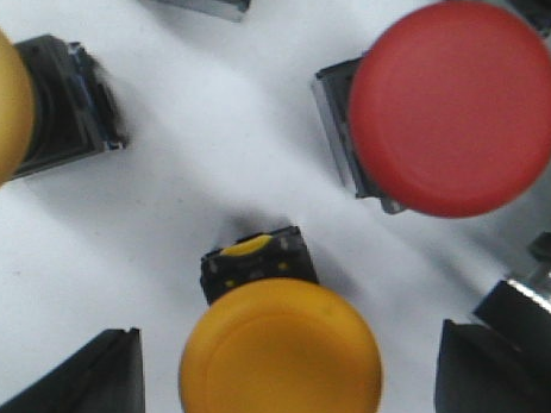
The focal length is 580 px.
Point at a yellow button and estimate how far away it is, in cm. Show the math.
Location: (281, 364)
Endpoints: (180, 378), (381, 378)
Size in pixels = 381 − 180 = 201 px
Actual size ≈ 3.8 cm
Distance from the camera = focal length × actual size ÷ size in pixels = 580 × 3.8 ÷ 201 = 11.0 cm
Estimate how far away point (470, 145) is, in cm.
10.3
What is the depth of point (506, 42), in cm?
10.1
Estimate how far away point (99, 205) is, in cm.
17.4
